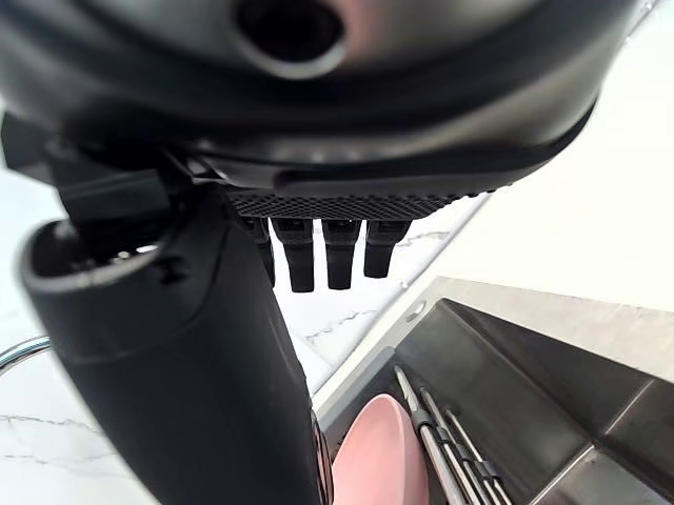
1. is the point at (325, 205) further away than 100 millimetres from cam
no
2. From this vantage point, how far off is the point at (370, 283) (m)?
The depth is 0.531 metres.
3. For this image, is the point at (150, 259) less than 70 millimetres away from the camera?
yes
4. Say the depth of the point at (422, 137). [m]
Roughly 0.051 metres from the viewpoint.
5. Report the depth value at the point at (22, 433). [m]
I'd say 0.541 metres.
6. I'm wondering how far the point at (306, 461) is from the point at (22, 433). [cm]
roughly 75.1 centimetres
